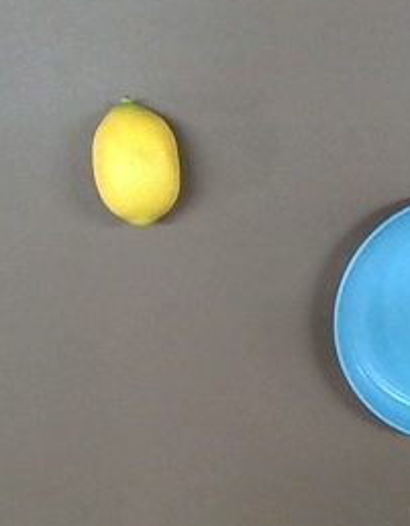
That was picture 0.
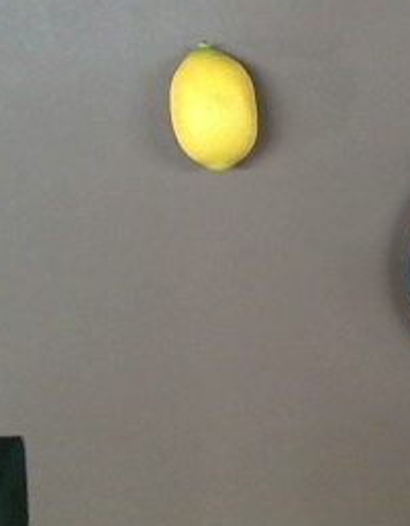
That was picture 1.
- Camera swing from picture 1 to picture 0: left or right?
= right
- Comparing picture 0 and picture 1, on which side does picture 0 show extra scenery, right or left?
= right
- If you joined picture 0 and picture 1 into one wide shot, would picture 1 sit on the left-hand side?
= yes
